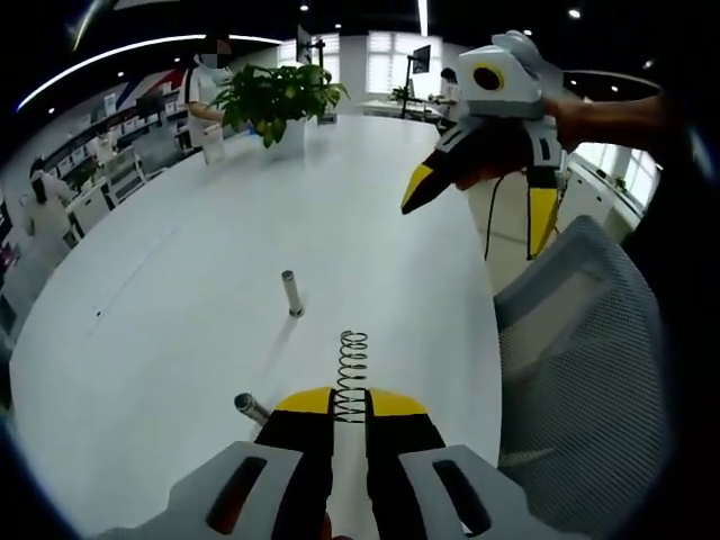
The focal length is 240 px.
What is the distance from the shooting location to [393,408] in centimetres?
8.3

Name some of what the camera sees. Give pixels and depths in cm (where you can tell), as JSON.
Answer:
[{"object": "small coiled wire spring", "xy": [353, 371]}, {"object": "short upright metal pin", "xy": [293, 293], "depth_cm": 22.8}]

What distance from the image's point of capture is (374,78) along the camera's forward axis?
12.426 feet

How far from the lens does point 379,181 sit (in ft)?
1.659

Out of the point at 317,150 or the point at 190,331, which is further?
the point at 317,150

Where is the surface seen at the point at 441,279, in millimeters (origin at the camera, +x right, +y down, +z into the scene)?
(113, -1, 294)

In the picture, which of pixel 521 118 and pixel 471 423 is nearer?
pixel 521 118

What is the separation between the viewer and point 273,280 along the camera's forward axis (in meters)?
0.288

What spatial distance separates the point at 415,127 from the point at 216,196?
1206 millimetres

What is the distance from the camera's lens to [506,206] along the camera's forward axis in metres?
2.226

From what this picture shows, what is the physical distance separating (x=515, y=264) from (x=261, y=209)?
1.814 metres

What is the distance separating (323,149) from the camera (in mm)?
710

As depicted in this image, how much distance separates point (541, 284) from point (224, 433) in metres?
0.366

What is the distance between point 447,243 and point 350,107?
5527mm

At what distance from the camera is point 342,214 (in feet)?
1.307

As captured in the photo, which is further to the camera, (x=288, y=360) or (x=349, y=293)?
(x=349, y=293)

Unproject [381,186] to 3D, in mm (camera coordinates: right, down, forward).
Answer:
(60, -206, 489)

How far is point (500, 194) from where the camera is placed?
246.2 cm
